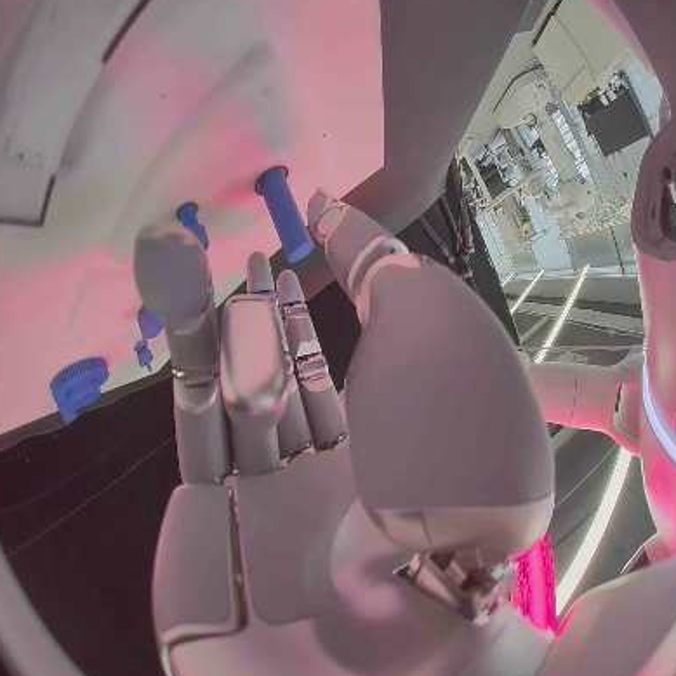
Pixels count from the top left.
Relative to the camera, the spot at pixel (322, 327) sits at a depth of 0.698 meters.
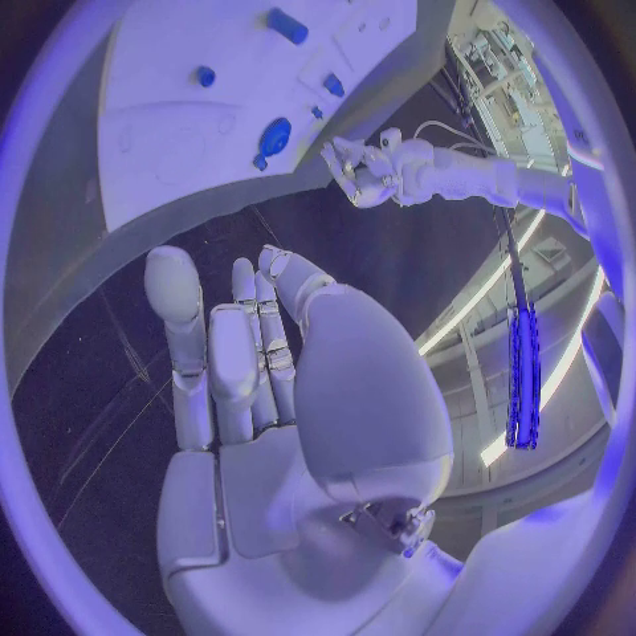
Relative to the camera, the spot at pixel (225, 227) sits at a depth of 0.728 meters.
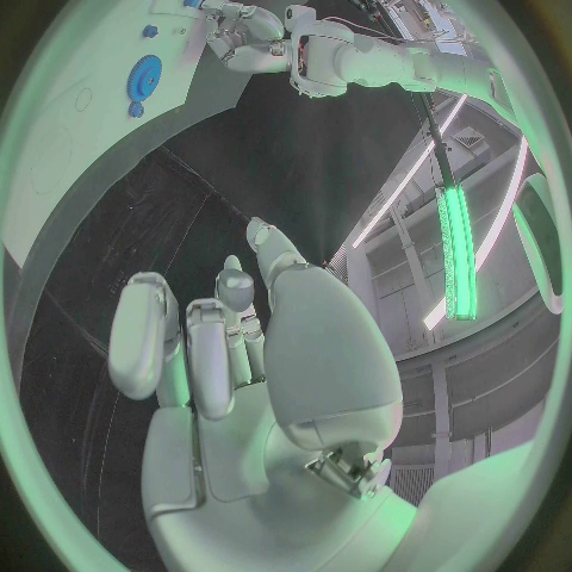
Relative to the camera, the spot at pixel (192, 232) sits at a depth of 0.729 meters.
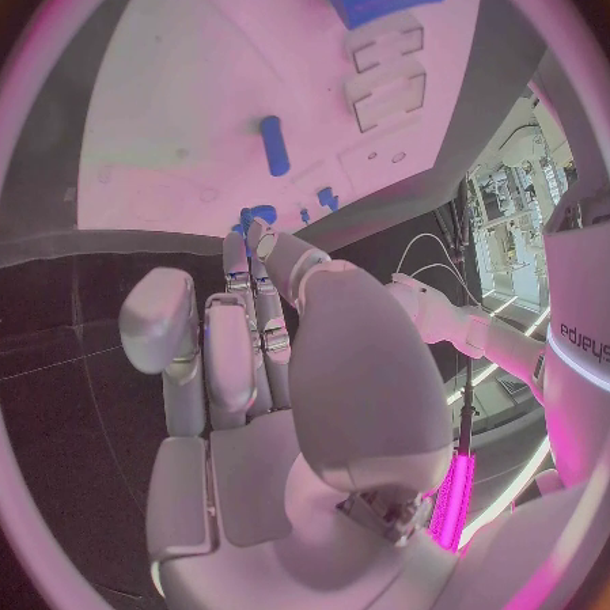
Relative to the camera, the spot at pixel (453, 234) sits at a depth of 0.621 meters.
